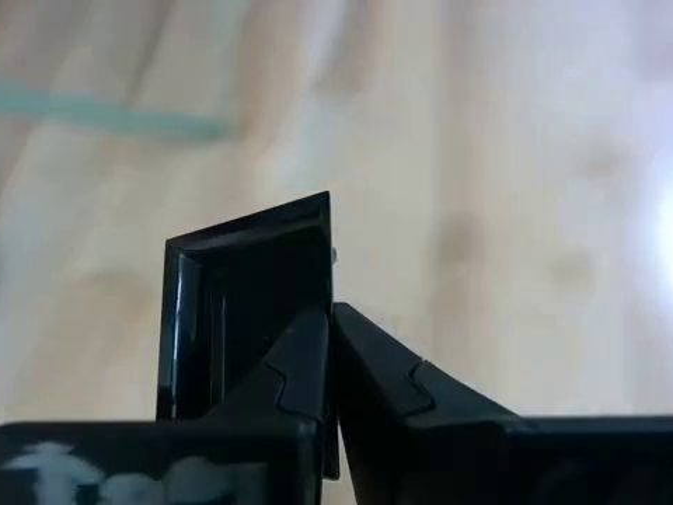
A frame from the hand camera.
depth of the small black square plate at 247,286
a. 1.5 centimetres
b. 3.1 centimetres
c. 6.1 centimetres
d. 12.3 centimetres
d. 12.3 centimetres
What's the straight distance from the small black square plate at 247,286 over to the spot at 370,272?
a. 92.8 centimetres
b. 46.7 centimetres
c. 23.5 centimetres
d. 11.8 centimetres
d. 11.8 centimetres
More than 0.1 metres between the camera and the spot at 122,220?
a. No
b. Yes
b. Yes
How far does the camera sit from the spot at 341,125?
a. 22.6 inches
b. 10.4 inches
b. 10.4 inches
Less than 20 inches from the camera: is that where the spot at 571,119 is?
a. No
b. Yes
b. Yes
